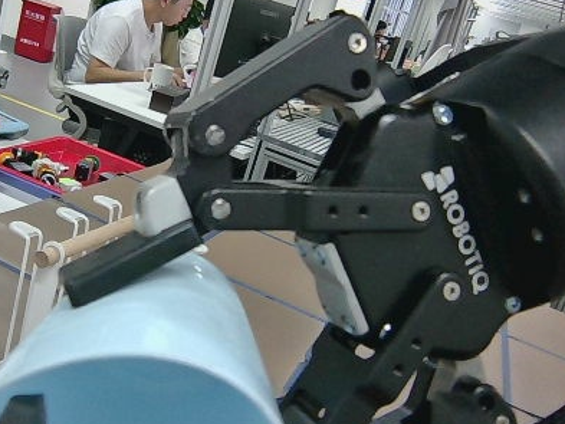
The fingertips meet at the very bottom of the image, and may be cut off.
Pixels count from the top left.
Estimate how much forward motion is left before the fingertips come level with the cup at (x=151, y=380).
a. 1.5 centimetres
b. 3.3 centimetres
a
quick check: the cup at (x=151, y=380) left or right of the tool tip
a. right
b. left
b
